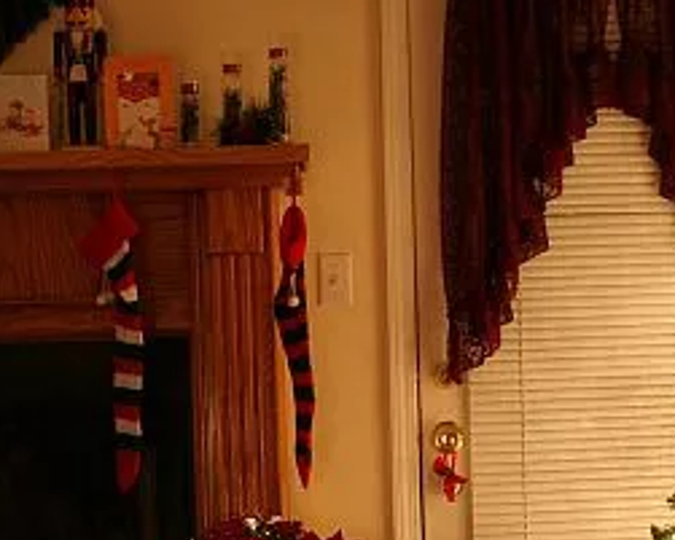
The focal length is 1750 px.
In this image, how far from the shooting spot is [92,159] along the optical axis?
14.8ft

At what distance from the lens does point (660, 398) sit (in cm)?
480

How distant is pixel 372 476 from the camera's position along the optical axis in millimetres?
4771

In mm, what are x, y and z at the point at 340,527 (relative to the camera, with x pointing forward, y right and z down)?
(4755, 7, 704)

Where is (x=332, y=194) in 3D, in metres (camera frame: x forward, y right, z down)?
(4.80, -0.01, -0.20)

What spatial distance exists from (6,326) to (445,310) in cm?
117

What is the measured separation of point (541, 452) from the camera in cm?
478

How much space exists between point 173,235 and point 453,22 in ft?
3.10

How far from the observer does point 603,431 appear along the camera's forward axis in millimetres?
4789

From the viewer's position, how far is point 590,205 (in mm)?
4791

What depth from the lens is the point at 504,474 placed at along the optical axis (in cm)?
478

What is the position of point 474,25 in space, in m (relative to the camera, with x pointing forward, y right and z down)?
(4.74, 0.37, -0.66)

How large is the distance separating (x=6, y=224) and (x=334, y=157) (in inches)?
35.0

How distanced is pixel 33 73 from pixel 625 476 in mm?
1946

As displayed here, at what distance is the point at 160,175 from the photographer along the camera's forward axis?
4582mm

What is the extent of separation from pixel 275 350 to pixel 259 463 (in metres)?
0.30

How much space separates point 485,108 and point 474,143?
0.34ft

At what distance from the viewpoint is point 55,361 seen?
4.76 m
